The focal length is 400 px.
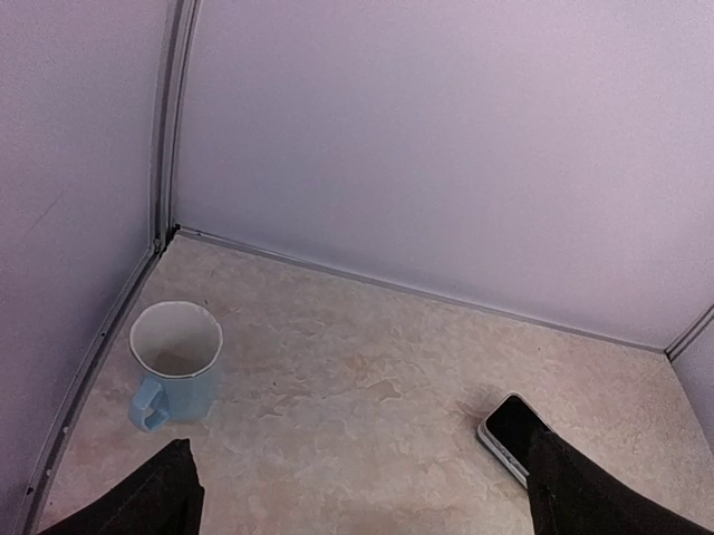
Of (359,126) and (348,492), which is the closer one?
(348,492)

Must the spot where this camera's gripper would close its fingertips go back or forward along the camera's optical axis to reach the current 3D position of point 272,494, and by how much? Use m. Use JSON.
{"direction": "forward", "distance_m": 0.237}

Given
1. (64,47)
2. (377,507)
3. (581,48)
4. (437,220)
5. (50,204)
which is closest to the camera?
(64,47)

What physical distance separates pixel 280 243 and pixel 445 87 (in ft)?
1.092

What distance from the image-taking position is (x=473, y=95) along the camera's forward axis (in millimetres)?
455

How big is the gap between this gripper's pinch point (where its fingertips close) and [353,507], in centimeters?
31.3

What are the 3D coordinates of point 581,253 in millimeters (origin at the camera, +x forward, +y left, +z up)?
(606, -386, 26)

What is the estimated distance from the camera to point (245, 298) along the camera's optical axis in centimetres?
51.2

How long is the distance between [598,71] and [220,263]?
0.597m

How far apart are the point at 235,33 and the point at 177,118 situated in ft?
0.455

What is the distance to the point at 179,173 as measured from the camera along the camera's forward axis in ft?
1.731

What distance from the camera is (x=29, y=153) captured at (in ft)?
0.715

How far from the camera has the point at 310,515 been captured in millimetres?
326

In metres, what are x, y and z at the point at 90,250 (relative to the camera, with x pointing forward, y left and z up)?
(0.373, 0.300, 0.021)

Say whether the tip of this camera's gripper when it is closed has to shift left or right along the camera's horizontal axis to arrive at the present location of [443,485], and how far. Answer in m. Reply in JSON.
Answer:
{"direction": "right", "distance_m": 0.095}

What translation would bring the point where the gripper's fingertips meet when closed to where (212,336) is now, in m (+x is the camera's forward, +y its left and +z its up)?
(0.238, 0.131, -0.009)

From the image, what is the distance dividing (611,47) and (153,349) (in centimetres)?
65.2

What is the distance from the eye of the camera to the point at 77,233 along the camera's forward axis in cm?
33.1

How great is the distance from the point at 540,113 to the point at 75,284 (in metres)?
0.605

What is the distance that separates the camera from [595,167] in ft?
1.664

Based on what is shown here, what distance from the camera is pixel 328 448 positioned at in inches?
15.33

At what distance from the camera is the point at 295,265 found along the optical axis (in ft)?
1.945

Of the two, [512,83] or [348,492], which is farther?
[512,83]

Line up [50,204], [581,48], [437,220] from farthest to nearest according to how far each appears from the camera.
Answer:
[437,220] > [581,48] > [50,204]

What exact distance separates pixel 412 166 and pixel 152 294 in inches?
15.15

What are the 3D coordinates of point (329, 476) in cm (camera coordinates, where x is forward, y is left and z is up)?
(36.4, 2.9, -21.3)

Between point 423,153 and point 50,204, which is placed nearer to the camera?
point 50,204
